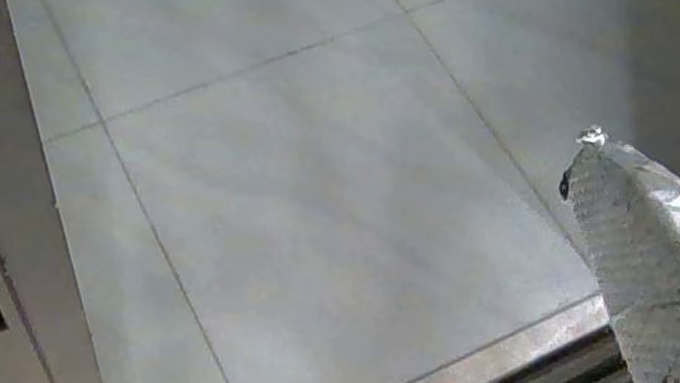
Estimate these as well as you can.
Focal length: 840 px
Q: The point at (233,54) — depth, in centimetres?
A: It's roughly 150.0 centimetres from the lens.
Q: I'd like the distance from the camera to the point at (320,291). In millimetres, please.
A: 1330 millimetres, roughly.
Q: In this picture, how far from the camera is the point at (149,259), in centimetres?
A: Maybe 127.1 centimetres.
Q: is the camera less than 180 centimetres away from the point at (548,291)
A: Yep
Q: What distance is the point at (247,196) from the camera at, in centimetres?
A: 136.7 centimetres from the camera.
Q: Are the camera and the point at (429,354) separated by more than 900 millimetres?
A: Yep
